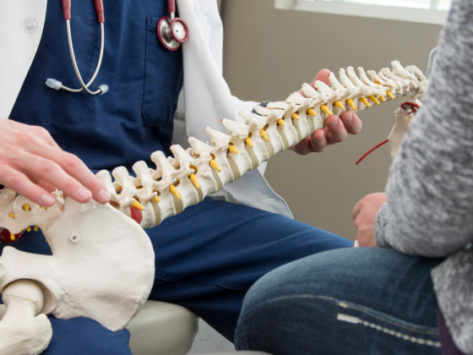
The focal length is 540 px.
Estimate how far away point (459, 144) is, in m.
0.435
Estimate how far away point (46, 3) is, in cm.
88.9
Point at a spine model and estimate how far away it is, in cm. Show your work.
Pixel: (251, 142)
Edge pixels: (114, 205), (413, 66)
Size in the image = √((413 - 114)² + (205 - 66)²) = 330 px
Actual size ≈ 52.0 cm
Distance from the camera = focal length × actual size / size in the image = 540 × 52.0 / 330 = 85.1 cm
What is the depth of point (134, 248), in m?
0.678
